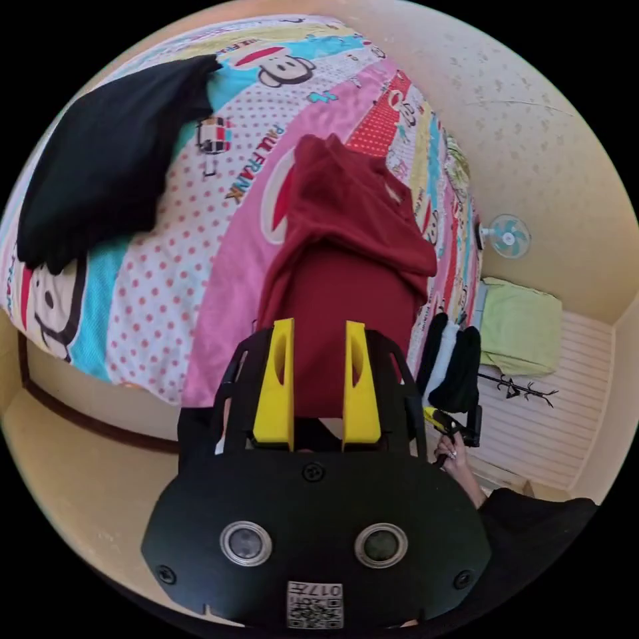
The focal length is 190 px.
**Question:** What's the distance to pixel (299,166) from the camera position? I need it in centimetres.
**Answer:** roughly 21.8 cm

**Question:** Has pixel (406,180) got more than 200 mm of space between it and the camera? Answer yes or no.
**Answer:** yes

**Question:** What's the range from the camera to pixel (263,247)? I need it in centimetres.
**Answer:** roughly 24.4 cm

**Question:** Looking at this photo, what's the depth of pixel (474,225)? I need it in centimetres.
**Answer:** roughly 106.3 cm

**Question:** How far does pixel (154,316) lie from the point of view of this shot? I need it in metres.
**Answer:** roughly 0.167 m

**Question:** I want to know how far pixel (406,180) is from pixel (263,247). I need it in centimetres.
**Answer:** roughly 48.4 cm

